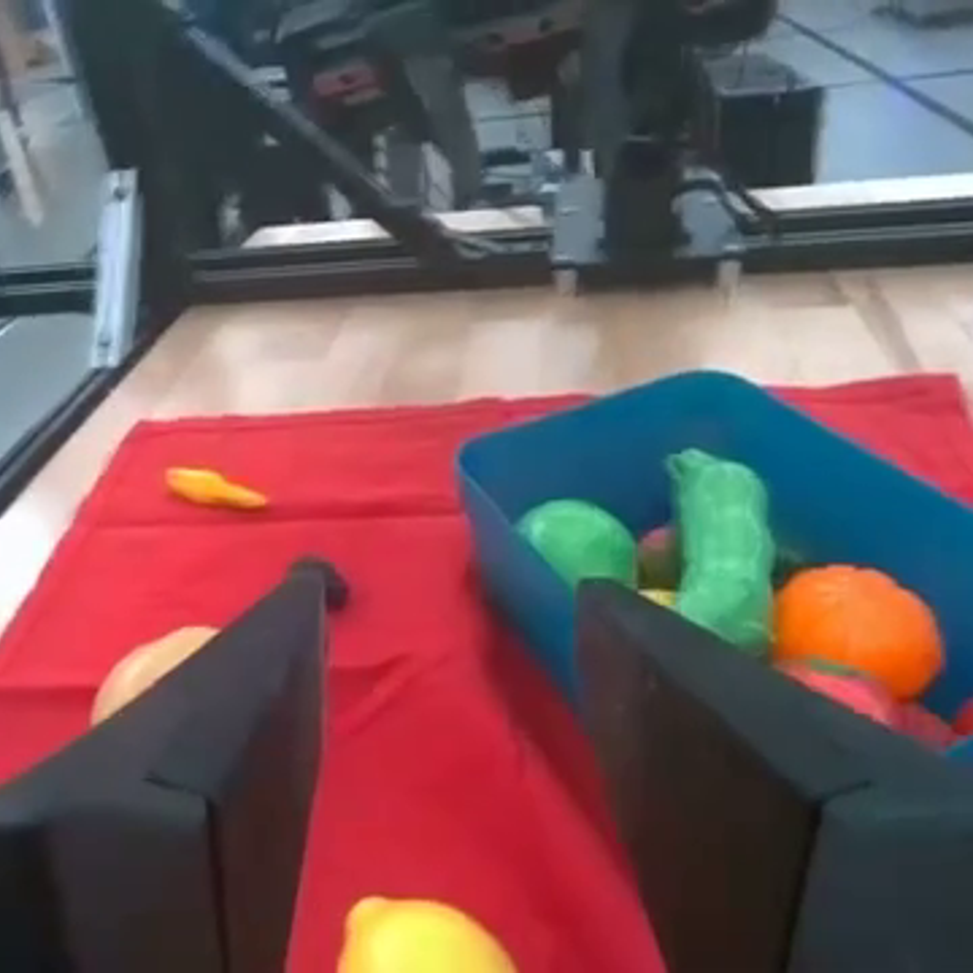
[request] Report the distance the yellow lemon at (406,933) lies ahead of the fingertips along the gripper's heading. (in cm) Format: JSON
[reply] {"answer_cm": 6.5}
